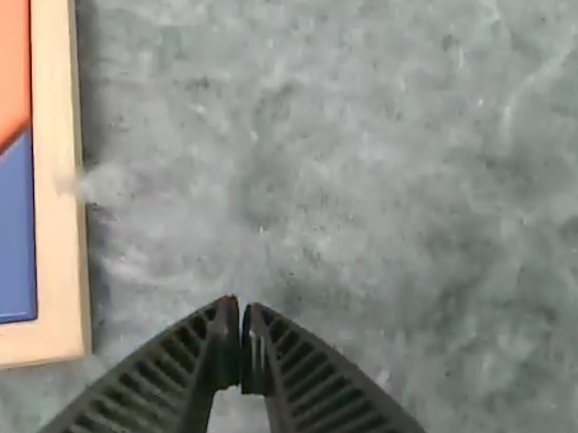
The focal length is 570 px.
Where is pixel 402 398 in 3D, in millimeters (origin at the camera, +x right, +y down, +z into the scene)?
(29, 46, 146)

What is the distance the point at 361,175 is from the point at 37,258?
88 millimetres

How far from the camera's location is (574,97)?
176 mm

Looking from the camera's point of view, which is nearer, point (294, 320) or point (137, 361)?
point (137, 361)

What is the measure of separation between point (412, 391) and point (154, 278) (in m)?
0.073

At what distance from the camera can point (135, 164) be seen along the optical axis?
6.20 inches

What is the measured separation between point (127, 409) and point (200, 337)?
0.027 meters

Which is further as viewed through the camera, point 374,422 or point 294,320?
point 294,320

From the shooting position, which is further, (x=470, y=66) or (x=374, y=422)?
(x=470, y=66)

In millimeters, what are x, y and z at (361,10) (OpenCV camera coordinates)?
(22, -63, 178)

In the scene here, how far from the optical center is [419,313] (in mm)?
153

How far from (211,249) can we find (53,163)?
0.153 ft

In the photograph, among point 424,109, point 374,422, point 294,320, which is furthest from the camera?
point 424,109

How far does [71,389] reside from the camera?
0.459 feet

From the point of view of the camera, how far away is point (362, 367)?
147mm

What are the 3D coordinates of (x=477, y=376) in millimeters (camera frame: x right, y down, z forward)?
(49, 42, 150)

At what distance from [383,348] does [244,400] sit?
38 mm

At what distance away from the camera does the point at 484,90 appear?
0.571 ft

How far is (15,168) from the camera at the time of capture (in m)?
0.146

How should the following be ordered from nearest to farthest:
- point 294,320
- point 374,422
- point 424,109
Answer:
1. point 374,422
2. point 294,320
3. point 424,109

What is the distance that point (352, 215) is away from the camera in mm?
160

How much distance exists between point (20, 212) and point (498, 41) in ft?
0.481

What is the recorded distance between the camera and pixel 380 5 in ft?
0.589
